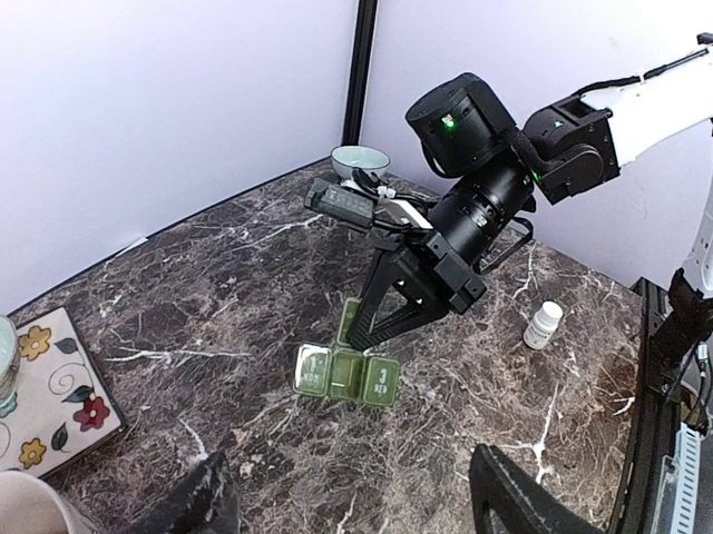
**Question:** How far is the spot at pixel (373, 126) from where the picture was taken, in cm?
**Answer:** about 86.4 centimetres

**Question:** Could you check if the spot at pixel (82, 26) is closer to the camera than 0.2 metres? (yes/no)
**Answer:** no

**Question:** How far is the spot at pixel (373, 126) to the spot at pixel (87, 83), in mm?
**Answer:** about 639 millimetres

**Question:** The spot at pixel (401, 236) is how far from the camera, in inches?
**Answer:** about 11.6 inches

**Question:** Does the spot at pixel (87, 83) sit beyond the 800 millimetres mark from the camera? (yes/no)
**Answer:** no

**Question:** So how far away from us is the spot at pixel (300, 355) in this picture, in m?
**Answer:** about 0.292 metres

